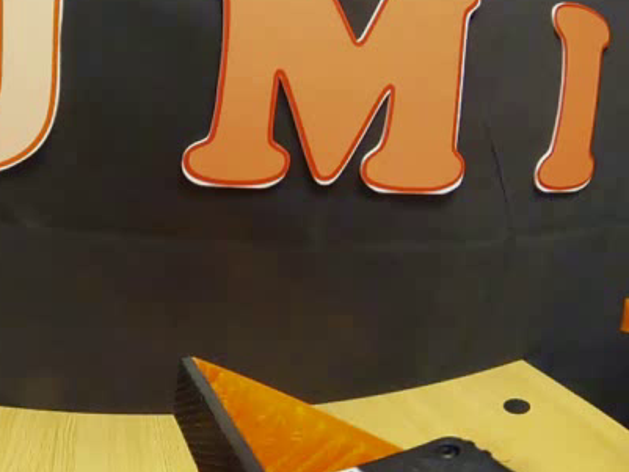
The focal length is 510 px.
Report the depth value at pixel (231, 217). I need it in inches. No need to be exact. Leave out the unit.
22
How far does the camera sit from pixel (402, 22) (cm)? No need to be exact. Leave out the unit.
49
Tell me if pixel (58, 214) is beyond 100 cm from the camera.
No.
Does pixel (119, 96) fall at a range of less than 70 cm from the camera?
Yes.
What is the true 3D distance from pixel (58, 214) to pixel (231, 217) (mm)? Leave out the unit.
197
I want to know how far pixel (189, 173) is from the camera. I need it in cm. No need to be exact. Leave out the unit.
53
